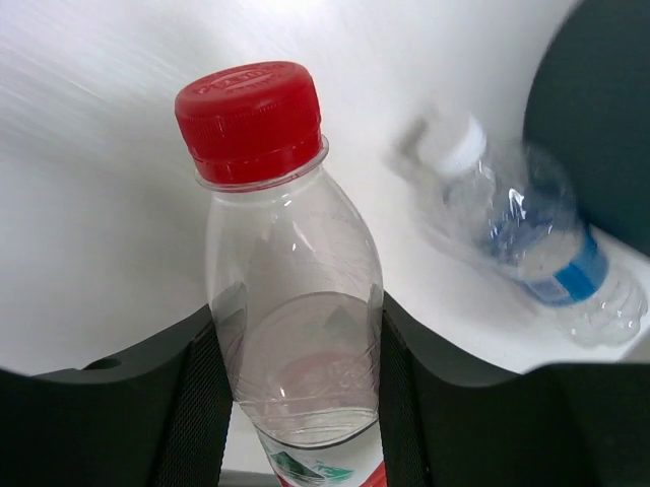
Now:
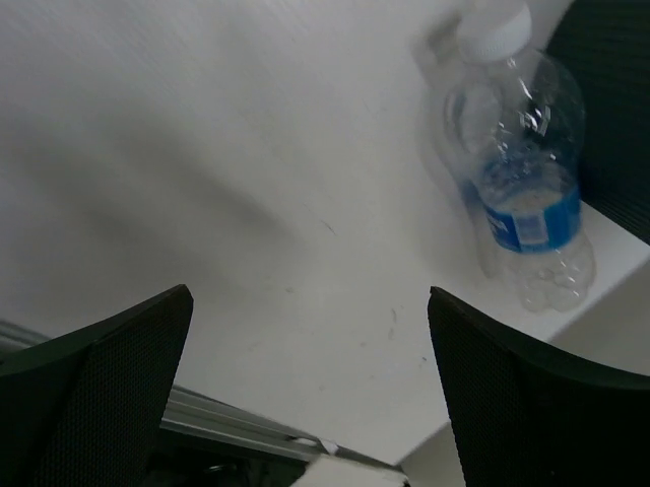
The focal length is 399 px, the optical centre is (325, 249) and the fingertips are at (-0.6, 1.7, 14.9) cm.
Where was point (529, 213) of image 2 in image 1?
[541, 279]
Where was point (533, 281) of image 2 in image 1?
[578, 325]
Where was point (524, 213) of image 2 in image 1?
[537, 280]
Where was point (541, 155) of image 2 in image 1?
[536, 233]
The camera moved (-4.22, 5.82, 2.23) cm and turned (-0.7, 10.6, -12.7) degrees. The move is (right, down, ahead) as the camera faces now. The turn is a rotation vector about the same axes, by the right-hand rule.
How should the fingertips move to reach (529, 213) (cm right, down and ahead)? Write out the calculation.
Match in image 1: (541, 279)
Lens distortion: small
With the camera's turn undone = (541, 279) rotated by (0.7, -10.6, 12.7) degrees = (444, 308)
Shift in y = 308 - 213 = 95 px
Pixels from centre = 308 - 249 = 59 px
Depth = (focal length * move down - pixels from centre * move ahead) / shift = (399 * 5.82 - 59 * 2.23) / 95 = (2322.18 - 131.57) / 95 = 2190.61 / 95 = 23.1 cm
Right of the camera = (x - centre x) * depth / focal length = (529 - 325) * 23.1 / 399 = 11.8 cm
Down from the camera = (y - centre y) * depth / focal length = (213 - 249) * 23.1 / 399 = -2.1 cm
Offset = (right, down, depth) - fingertips = (11.8, -2.1, 23.1) - (-0.6, 1.7, 14.9) = (12.4, -3.8, 8.2) cm
Between the fingers? no
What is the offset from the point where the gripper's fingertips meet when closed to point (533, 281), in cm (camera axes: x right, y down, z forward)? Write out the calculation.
Match in image 1: (578, 325)
Lens distortion: small
With the camera's turn undone = (578, 325) rotated by (0.7, -10.6, 12.7) degrees = (465, 355)
Shift in y = 355 - 281 = 74 px
Pixels from centre = 355 - 249 = 106 px
Depth = (focal length * move down - pixels from centre * move ahead) / shift = (399 * 5.82 - 106 * 2.23) / 74 = (2322.18 - 236.38) / 74 = 2085.8 / 74 = 28.2 cm
Right of the camera ~ 14.9 cm
Down from the camera ~ 2.3 cm
Offset = (right, down, depth) - fingertips = (14.9, 2.3, 28.2) - (-0.6, 1.7, 14.9) = (15.5, 0.6, 13.3) cm
Between the fingers? no
